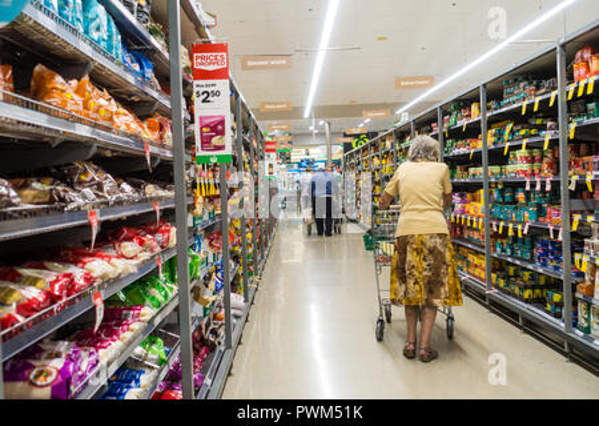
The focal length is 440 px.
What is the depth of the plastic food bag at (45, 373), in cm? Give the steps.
Endpoints: (3, 367), (97, 367)
Actual span ~ 26.7 cm
Span in the image = 97 - 3 = 94 px
Depth = focal length * actual span / span in the image = 440 * 26.7 / 94 = 125.0 cm
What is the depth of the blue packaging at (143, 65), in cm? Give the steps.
Endpoints: (129, 54), (154, 73)
Actual span ~ 15.8 cm
Span in the image = sqrt((154 - 129)**2 + (73 - 54)**2) = 31 px
Depth = focal length * actual span / span in the image = 440 * 15.8 / 31 = 224.3 cm
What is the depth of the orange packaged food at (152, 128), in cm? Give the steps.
Endpoints: (153, 117), (155, 142)
Actual span ~ 13.2 cm
Span in the image = sqrt((155 - 153)**2 + (142 - 117)**2) = 25 px
Depth = focal length * actual span / span in the image = 440 * 13.2 / 25 = 232.3 cm
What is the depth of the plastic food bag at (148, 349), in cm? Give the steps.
Endpoints: (133, 351), (168, 351)
Actual span ~ 16.2 cm
Span in the image = 168 - 133 = 35 px
Depth = focal length * actual span / span in the image = 440 * 16.2 / 35 = 203.7 cm
